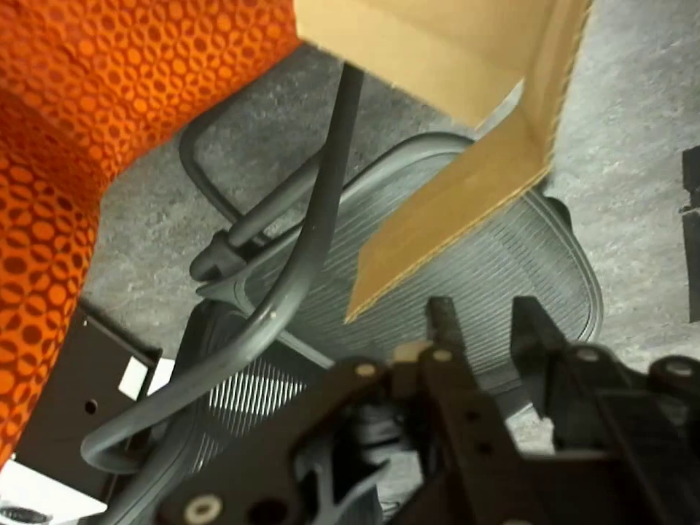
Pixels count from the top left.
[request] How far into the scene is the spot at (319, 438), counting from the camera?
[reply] Around 10.0 centimetres.
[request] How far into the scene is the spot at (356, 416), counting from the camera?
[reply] Around 11.1 centimetres.
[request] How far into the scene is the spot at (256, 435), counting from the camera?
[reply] Around 10.0 centimetres.
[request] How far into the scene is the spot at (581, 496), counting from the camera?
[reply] Around 8.4 centimetres.
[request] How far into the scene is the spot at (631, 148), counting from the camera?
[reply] Around 103.3 centimetres.
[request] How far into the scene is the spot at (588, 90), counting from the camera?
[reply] Around 95.6 centimetres.
